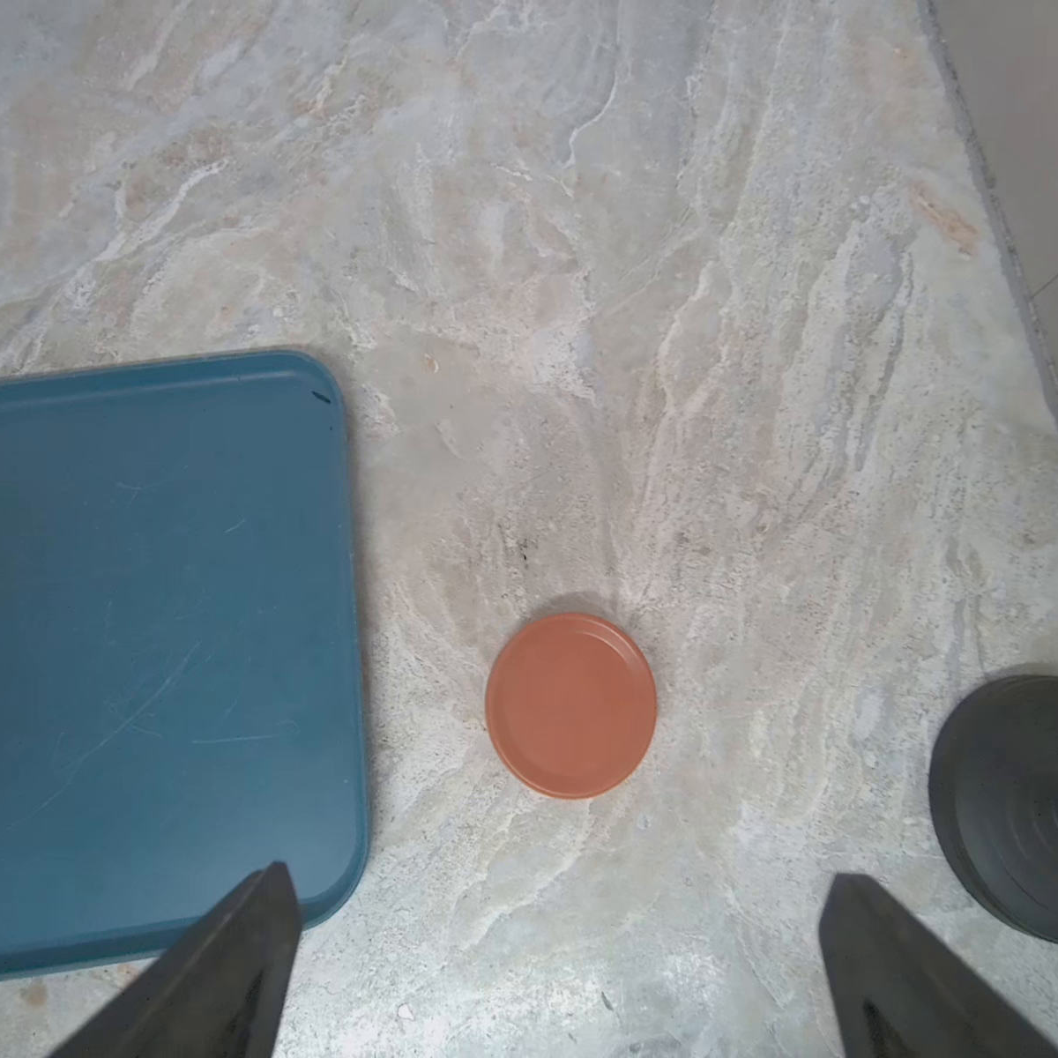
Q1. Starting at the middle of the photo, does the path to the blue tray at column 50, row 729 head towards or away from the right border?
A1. Away from

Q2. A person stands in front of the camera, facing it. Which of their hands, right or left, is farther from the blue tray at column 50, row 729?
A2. Left

